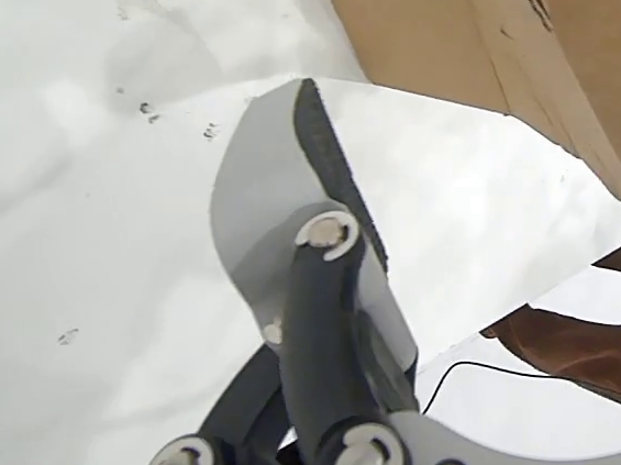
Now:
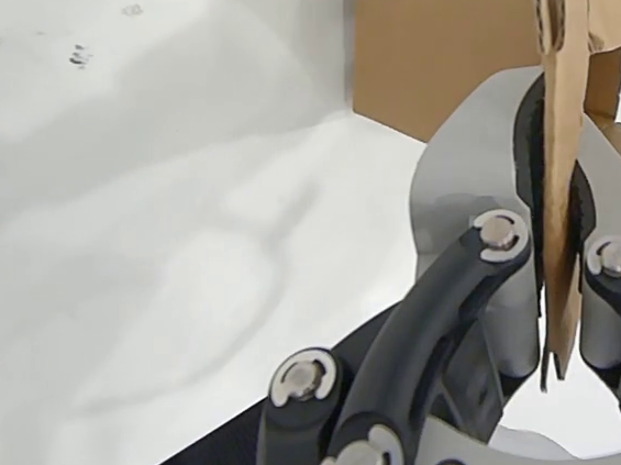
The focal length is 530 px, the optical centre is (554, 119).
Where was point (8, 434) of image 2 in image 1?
[81, 444]
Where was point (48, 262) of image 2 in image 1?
[147, 291]
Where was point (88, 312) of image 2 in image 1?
[165, 339]
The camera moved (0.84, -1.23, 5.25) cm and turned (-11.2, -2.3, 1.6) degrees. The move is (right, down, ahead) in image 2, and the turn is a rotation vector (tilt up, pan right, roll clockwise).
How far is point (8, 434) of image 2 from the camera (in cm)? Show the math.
Match in image 1: (81, 444)
Lens distortion: too large to triangulate
Depth ≈ 14.0 cm
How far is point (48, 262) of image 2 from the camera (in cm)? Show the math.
Match in image 1: (147, 291)
Lens distortion: too large to triangulate
Depth ≈ 14.1 cm
